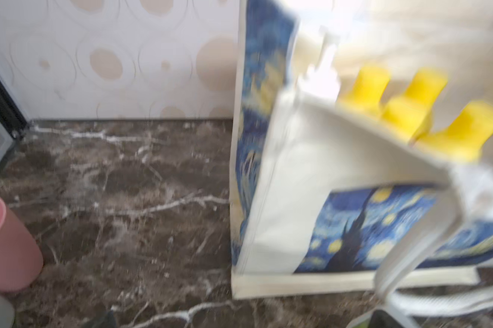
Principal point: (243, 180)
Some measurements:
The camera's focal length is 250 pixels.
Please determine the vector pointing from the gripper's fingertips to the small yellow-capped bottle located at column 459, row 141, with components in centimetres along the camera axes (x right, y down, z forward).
(17.7, -8.1, 10.7)
